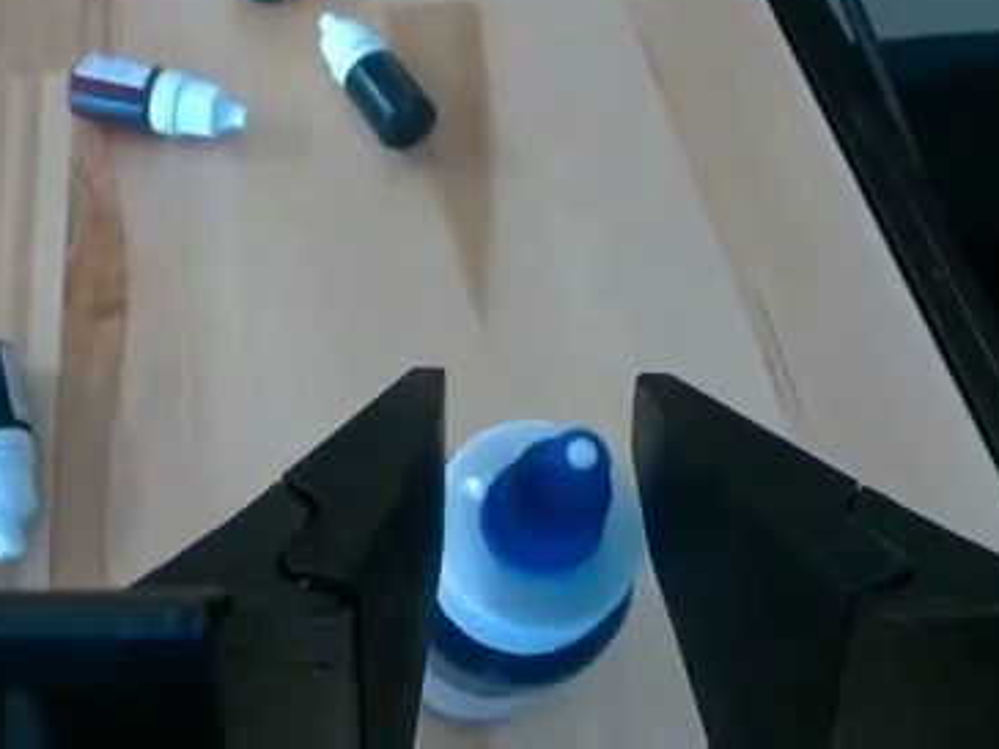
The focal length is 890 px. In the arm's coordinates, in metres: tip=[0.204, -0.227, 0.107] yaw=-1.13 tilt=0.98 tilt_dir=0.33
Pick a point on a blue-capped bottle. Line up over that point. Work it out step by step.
Blue-capped bottle: pixel (531, 558)
Going straight down, the gripper lands at: (444, 625)
Error right in the image ≈ -0.003 m
Error up in the image ≈ -0.016 m, after correcting for the viewing angle (in raw pixels, the point is above the landing spot)
Image right, in the arm's axes = (cos(yaw), sin(yaw)) = (cos(-1.13), sin(-1.13)) = (0.427, -0.904)
Image up, in the arm's axes = (-sin(yaw), cos(yaw)) = (0.904, 0.427)
Move = error right * image right + error up * image up = -0.003 * (0.427, -0.904) + (-0.016) * (0.904, 0.427) = (-0.016, -0.004) m
New position = tip + move = (0.204, -0.227) + (-0.016, -0.004) = (0.188, -0.231) m
Distance to move = sqrt((-0.016)^2 + (-0.004)^2) = 0.016 m
Already lined up (within 0.02 m)? 0.016 < 0.02, so yes
